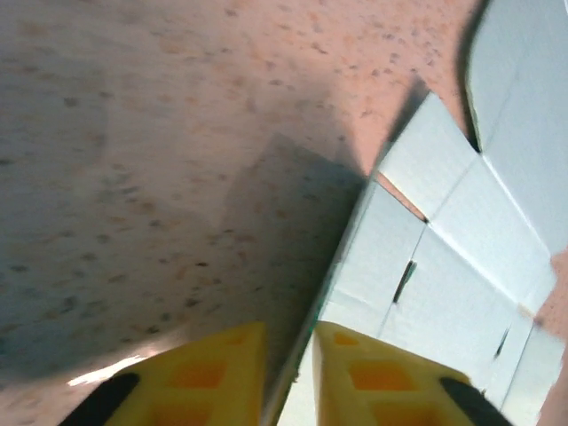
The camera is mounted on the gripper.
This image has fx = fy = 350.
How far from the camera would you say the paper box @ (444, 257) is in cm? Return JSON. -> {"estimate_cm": 17.0}
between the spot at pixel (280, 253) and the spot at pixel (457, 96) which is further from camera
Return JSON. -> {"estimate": "spot at pixel (457, 96)"}
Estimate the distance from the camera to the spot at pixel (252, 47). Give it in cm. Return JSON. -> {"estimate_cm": 8.8}
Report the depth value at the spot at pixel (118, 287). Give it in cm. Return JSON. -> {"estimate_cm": 8.4}
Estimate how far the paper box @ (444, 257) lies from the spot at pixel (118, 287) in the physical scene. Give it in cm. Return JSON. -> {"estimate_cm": 14.7}
